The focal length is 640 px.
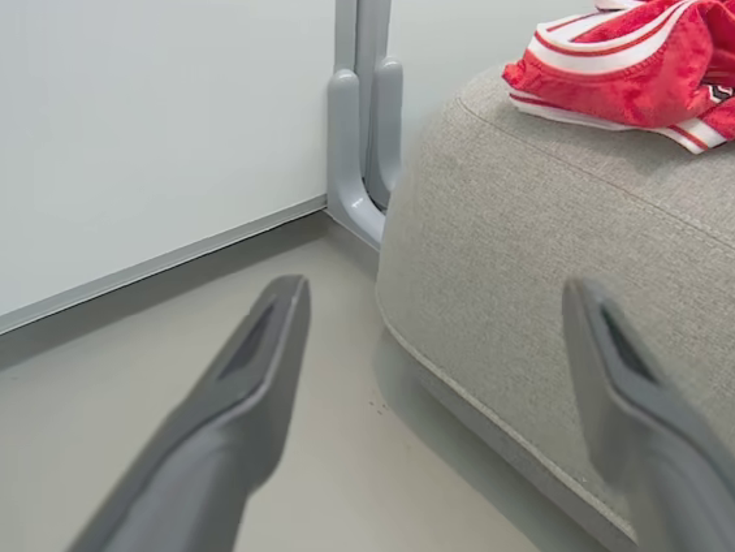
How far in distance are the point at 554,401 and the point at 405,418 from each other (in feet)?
0.733

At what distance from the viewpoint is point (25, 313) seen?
0.620 metres

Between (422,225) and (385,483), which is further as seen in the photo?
(385,483)

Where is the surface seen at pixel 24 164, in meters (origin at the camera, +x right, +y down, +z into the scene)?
(-0.286, -0.094, 0.547)

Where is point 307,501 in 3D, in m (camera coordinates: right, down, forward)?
(-0.050, 0.195, 0.556)

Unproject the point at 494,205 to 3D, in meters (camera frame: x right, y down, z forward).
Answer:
(0.088, -0.049, 0.426)

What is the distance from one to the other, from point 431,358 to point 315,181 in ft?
1.082

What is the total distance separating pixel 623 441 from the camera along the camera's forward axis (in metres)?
0.079

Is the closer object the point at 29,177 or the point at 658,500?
the point at 658,500

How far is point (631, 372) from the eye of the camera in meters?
0.081

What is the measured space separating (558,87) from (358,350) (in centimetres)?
38.8

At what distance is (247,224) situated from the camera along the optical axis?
743 millimetres

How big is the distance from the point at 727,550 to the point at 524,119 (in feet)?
1.320

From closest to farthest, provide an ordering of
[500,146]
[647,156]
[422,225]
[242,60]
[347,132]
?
[647,156] → [500,146] → [422,225] → [242,60] → [347,132]

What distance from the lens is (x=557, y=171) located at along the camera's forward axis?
0.401m

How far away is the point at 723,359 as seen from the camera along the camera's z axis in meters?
0.331

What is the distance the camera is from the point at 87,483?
1.833 feet

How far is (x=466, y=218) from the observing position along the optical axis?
44.5cm

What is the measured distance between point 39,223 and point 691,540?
2.022ft

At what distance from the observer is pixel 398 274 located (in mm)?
527

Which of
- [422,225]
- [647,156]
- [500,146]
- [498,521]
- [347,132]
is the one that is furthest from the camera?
[347,132]

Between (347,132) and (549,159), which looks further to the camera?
(347,132)

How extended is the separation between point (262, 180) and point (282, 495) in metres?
0.342
